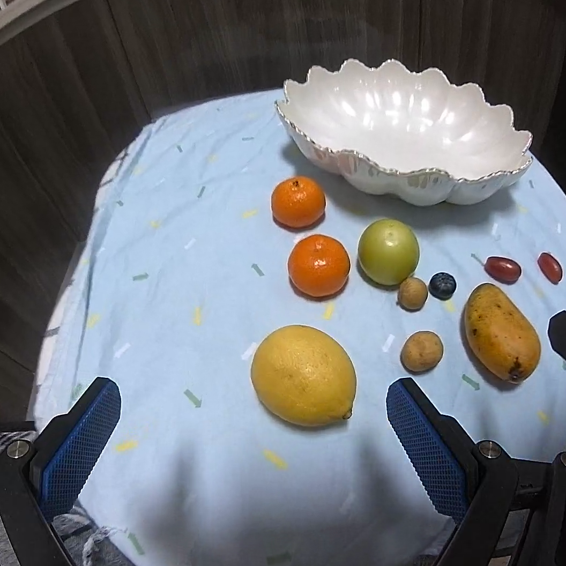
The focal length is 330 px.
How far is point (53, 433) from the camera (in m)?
0.071
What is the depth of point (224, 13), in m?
0.452
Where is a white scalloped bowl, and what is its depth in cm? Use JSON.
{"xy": [422, 139], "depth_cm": 34.1}
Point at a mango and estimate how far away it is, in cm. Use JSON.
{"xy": [503, 337], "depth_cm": 16.5}
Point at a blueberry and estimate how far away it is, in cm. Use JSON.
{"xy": [443, 284], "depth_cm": 21.9}
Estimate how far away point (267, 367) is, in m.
0.170
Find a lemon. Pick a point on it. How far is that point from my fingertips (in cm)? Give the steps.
Where the fingertips would meet: at (252, 373), depth ≈ 13.1 cm
Lemon: at (303, 373), depth ≈ 16.1 cm
Ahead = object depth - fingertip depth = 16.1 - 13.1 = 3.0 cm
Right of the fingertips ≈ 2.6 cm
Down from the fingertips ≈ 0.9 cm
Total distance = sqrt(ahead^2 + right^2 + down^2) = sqrt(3.0^2 + 2.6^2 + 0.9^2) = 4.1 cm
